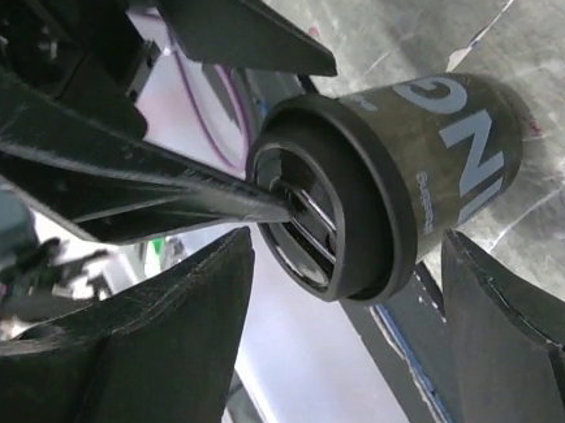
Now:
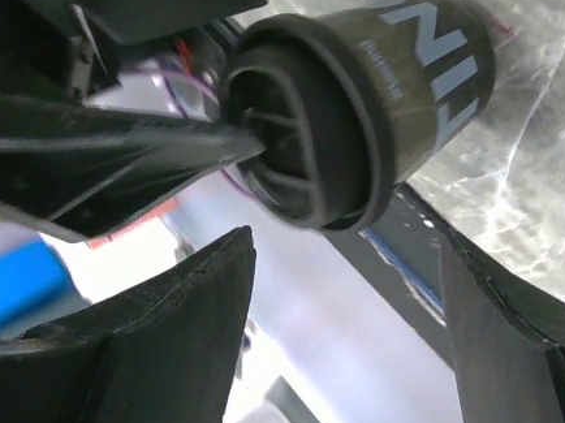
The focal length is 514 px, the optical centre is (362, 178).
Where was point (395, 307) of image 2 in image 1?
[346, 312]
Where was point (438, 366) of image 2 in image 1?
[372, 374]
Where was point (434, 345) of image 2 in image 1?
[375, 356]
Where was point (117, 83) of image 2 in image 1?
hidden
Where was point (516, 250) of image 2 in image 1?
hidden
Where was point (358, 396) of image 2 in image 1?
[284, 369]
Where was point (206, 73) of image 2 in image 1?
hidden
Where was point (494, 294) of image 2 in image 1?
on the gripper
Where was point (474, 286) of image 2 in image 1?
on the gripper
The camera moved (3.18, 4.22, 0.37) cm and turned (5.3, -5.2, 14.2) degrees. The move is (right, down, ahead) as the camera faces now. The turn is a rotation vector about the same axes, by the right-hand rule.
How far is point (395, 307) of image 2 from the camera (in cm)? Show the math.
Match in image 1: (346, 312)
Lens distortion: small
Without the rotation = (346, 312) rotated by (-5.3, 5.2, -14.2) degrees = (433, 358)
Disparity in y = 358 - 307 = 51 px
Pixels from centre = 358 - 178 = 180 px
Depth = (focal length * move down - pixels from centre * move ahead) / disparity = (514 * 4.22 - 180 * 0.37) / 51 = (2169.08 - 66.6) / 51 = 2102.48 / 51 = 41.2 cm
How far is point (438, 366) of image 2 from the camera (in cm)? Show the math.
Match in image 1: (372, 374)
Lens distortion: small
Without the rotation = (372, 374) rotated by (-5.3, 5.2, -14.2) degrees = (476, 418)
Disparity in y = 418 - 366 = 52 px
Pixels from centre = 418 - 178 = 240 px
Depth = (focal length * move down - pixels from centre * move ahead) / disparity = (514 * 4.22 - 240 * 0.37) / 52 = (2169.08 - 88.8) / 52 = 2080.28 / 52 = 40.0 cm
